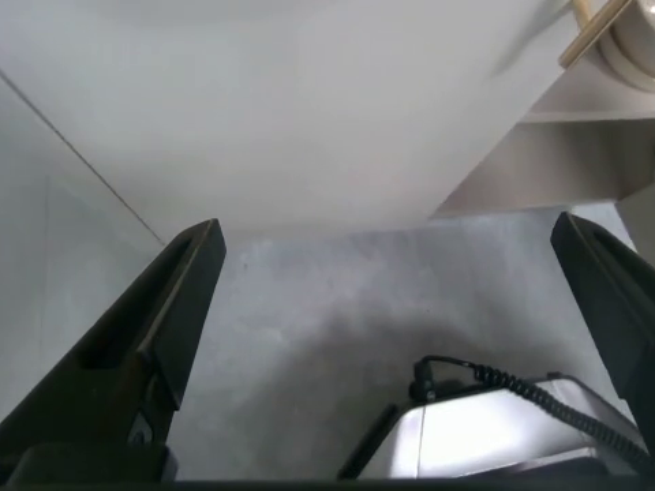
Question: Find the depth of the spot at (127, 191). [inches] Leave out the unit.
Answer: 17.2

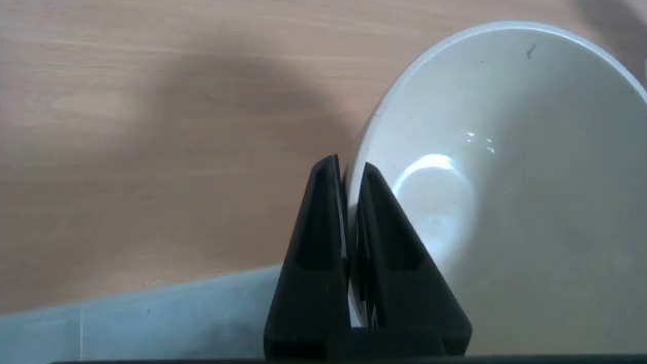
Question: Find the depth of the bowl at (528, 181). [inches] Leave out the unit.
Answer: 6.6

